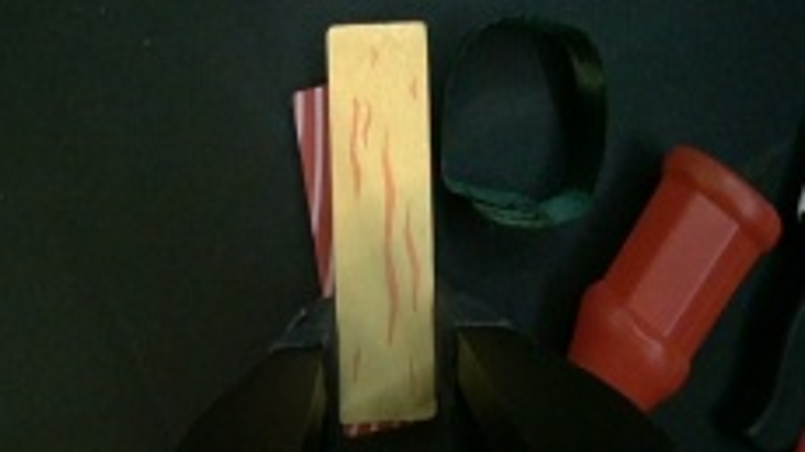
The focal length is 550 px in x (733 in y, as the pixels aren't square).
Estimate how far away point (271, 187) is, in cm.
15.8
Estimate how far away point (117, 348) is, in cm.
16.5
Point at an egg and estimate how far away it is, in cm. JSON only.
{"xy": [376, 215], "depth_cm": 12.9}
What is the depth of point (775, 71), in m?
0.149
